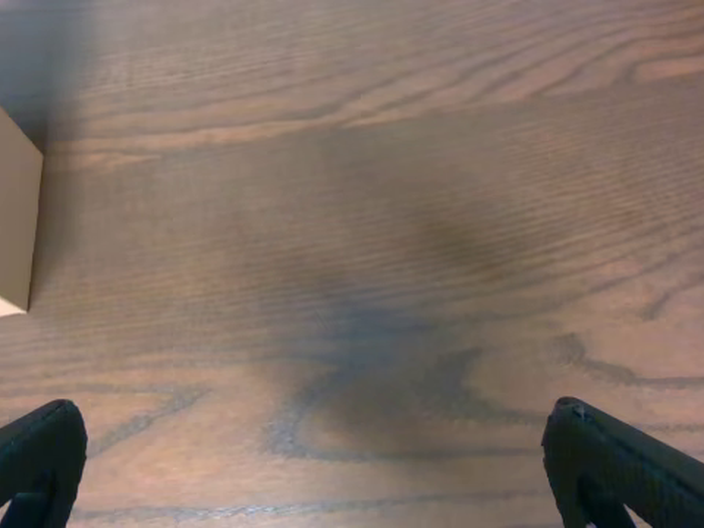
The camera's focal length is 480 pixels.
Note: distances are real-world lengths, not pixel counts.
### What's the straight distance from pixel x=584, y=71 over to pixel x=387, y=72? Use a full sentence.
Measured point to point, pixel x=584, y=71 and pixel x=387, y=72 are 0.149 m apart.

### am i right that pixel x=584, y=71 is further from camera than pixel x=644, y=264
Yes.

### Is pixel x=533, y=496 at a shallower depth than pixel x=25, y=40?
Yes.

